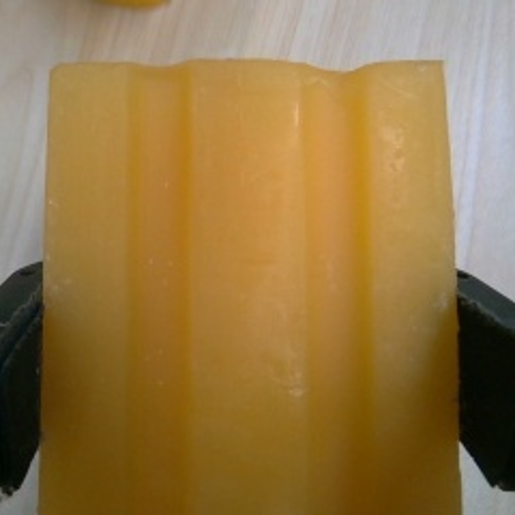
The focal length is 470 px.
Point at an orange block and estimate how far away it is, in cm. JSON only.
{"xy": [245, 290], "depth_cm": 7.3}
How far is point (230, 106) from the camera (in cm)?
7.6
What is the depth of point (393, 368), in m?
0.074
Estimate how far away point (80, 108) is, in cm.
7.8
